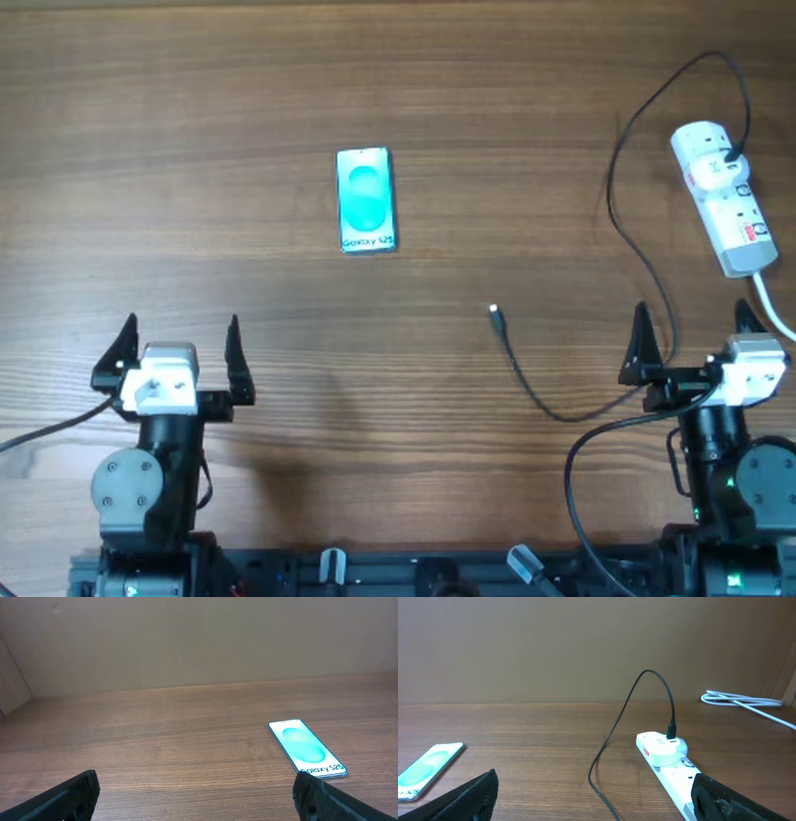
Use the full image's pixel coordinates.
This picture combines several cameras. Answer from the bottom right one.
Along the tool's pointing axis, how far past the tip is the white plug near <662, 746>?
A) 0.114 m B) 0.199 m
B)
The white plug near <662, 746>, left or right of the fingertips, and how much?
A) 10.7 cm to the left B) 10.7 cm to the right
B)
